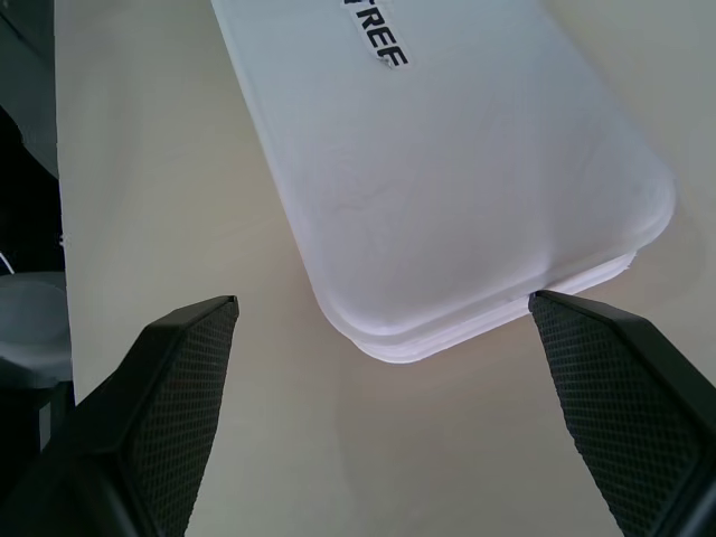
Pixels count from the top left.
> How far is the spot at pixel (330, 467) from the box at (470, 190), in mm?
Approximately 83 millimeters.
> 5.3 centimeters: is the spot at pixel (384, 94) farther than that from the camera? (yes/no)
yes
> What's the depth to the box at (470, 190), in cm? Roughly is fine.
Approximately 11 centimeters.
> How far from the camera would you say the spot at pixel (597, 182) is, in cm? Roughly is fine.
Somewhere near 10 centimeters.
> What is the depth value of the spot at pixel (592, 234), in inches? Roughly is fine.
It's 4 inches away.
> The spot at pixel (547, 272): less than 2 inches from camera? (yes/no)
no
